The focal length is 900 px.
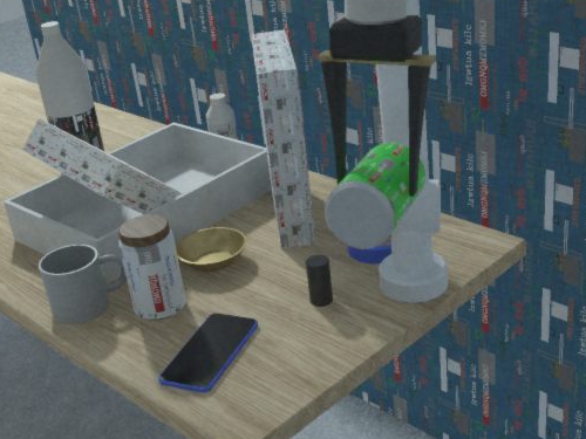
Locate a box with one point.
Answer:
[97,169]

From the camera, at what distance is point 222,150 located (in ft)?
5.429

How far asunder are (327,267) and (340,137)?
1.361 feet

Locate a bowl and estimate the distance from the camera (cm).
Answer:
(211, 248), 142.1 cm

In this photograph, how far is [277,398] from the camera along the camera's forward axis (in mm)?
1090

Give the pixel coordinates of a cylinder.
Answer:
[319,280]

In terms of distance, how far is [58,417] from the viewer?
7.447 ft

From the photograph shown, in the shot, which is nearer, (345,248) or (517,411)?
(345,248)

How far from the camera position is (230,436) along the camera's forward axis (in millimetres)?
1040

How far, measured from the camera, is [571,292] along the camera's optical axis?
5.254 ft

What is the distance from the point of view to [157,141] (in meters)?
1.706

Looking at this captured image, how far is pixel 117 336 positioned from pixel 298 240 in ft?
1.065

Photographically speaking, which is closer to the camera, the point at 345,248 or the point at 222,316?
the point at 222,316

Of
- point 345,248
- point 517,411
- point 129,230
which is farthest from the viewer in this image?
point 517,411

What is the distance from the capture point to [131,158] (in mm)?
1670

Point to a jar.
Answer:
[151, 267]

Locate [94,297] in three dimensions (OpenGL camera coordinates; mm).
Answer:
(-283, -112, -1280)

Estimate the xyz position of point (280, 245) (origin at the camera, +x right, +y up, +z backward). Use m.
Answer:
(-0.019, -0.040, -1.405)

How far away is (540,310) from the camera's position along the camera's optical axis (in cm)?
167.1

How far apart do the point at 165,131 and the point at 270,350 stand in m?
0.671

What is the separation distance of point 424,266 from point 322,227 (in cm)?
26.4
